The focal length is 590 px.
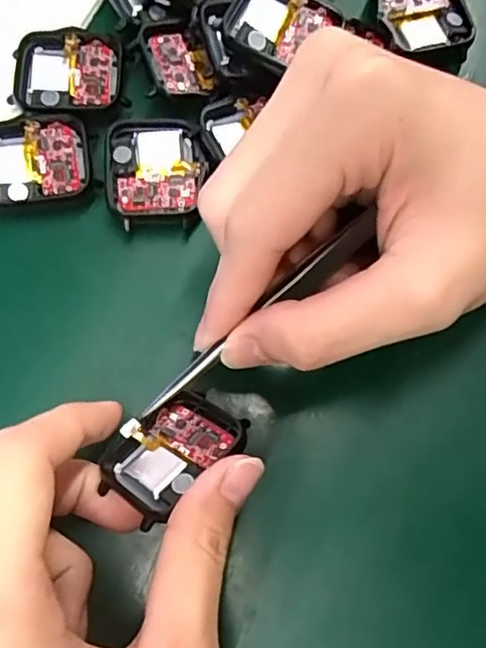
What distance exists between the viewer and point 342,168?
0.161m

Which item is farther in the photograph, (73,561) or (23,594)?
(73,561)

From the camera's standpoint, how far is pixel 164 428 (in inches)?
7.97

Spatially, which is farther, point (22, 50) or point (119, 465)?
point (22, 50)

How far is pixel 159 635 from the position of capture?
0.148m

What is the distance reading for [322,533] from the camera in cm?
20.5

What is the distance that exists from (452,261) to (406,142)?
35 millimetres

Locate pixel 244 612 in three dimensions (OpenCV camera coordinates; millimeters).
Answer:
(1, 99, 193)

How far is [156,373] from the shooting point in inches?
8.66

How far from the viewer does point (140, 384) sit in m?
0.219

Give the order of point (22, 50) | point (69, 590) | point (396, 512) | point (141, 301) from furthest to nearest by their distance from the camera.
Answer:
point (22, 50) > point (141, 301) > point (396, 512) > point (69, 590)

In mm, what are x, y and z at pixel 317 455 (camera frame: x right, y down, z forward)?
(28, 50, 217)

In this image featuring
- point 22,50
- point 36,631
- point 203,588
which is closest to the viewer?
point 36,631

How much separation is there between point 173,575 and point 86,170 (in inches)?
6.21

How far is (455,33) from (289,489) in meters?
0.203

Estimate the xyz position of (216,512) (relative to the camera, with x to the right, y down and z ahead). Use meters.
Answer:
(-0.008, 0.057, 0.170)

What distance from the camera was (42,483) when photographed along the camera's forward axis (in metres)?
0.150

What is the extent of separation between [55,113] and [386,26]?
0.140 m

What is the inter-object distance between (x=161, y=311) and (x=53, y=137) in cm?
8.3

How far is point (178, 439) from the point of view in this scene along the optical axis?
19.9 centimetres

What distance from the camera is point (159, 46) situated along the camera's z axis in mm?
252

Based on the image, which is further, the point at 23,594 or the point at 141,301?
the point at 141,301

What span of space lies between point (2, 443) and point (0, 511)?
0.065 ft
